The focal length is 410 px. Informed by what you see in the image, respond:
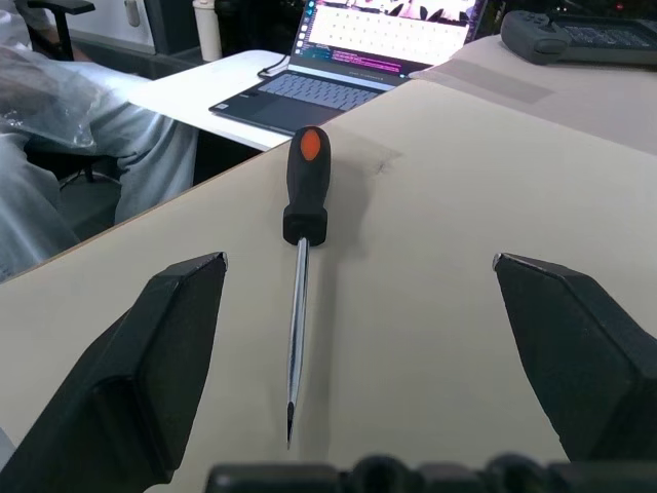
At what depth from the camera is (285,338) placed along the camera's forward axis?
165 mm

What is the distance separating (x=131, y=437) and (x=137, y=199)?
0.93 meters

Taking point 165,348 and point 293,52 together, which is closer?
point 165,348

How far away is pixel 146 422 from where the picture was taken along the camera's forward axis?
64 millimetres

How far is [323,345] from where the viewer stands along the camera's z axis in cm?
16.3

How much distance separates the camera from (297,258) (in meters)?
0.20

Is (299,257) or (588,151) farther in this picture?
(588,151)

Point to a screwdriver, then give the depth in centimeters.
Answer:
[306,184], 23.0 centimeters

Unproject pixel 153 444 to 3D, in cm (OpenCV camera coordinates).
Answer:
(-2.8, 3.2, 6.6)

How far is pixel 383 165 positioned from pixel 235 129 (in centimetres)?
38.0

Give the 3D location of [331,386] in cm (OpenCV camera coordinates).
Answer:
(0.2, 5.0, 14.9)

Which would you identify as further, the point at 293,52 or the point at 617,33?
the point at 293,52

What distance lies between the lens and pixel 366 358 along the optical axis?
0.522 feet

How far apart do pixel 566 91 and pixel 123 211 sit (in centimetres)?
86.2

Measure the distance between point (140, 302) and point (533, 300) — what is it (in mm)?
80

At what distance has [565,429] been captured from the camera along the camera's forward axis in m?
0.07

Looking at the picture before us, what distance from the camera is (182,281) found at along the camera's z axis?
7.7 cm

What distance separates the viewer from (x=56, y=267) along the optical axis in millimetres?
190
